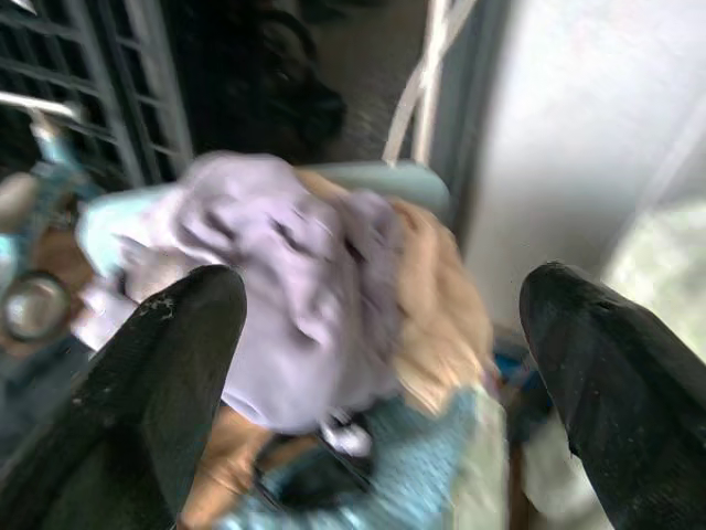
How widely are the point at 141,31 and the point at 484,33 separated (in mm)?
739

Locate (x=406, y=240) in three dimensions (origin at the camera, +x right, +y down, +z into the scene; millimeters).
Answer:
(36, -19, 341)

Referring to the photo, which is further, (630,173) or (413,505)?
(630,173)

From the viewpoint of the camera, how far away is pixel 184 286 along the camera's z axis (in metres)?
0.085

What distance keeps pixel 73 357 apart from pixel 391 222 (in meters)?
0.243

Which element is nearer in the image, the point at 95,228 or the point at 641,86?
the point at 95,228

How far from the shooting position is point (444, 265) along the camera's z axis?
0.380m

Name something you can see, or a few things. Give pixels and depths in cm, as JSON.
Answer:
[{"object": "lavender garment", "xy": [298, 276], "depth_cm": 26.0}]

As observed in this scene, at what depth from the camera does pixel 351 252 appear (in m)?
0.303

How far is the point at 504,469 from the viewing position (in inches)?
12.54

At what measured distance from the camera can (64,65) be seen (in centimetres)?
109.2

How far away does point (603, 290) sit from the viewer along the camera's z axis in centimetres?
8.2

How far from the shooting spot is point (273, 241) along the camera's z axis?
29.6cm

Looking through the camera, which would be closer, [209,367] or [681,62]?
[209,367]

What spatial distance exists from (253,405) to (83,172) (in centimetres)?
118.0

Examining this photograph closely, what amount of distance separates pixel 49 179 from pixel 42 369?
0.986 metres

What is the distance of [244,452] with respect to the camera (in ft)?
0.888

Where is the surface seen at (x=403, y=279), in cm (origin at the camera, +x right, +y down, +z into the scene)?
(3.2, 1.1, 32.5)
